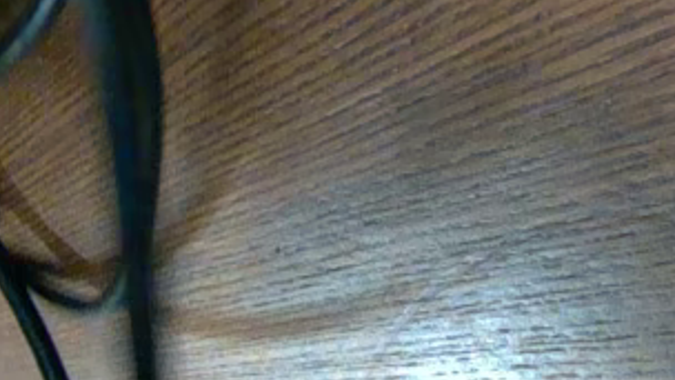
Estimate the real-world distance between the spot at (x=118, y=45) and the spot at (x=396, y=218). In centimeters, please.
6.6cm
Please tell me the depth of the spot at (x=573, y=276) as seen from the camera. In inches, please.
4.2in
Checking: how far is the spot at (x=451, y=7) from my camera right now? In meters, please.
0.100m
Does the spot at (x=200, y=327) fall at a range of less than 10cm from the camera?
no
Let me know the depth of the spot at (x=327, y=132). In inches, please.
4.9in
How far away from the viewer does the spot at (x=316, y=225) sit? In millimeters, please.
135mm
